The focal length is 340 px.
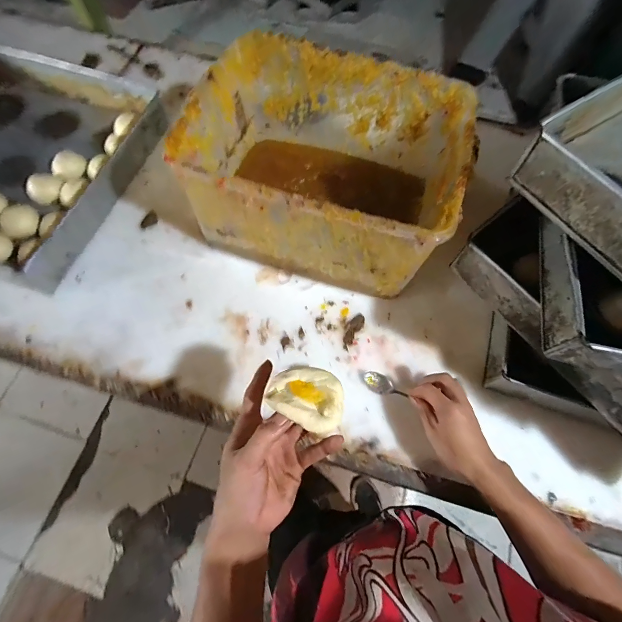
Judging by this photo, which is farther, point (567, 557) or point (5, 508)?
point (5, 508)

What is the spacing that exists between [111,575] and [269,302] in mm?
1212

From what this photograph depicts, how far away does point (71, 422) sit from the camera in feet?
4.299

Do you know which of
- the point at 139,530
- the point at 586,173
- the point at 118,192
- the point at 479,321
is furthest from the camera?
the point at 139,530

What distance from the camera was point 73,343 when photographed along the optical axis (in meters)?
0.481

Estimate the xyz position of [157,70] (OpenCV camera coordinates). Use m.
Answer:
(-0.333, -0.521, 0.726)

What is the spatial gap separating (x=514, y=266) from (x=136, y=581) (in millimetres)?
1438

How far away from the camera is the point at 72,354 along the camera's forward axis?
480 millimetres

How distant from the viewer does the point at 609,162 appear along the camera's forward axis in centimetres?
39.2

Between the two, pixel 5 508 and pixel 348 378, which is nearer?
pixel 348 378

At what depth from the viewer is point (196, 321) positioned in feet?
1.691

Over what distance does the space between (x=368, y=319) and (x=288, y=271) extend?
15.2 centimetres

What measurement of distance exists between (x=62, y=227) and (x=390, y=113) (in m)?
0.538

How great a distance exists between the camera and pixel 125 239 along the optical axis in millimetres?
563

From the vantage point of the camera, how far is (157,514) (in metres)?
1.170

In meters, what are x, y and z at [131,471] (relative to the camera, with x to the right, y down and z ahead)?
(-0.636, 0.567, 1.188)

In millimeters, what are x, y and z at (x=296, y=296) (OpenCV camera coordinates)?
(-23, -23, 536)

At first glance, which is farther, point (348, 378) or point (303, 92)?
point (303, 92)

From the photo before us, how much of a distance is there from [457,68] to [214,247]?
2384 millimetres

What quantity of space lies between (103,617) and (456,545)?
1.307m

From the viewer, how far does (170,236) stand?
571 millimetres

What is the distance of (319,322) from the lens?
52.4 centimetres

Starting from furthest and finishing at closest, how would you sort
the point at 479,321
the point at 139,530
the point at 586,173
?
the point at 139,530
the point at 479,321
the point at 586,173
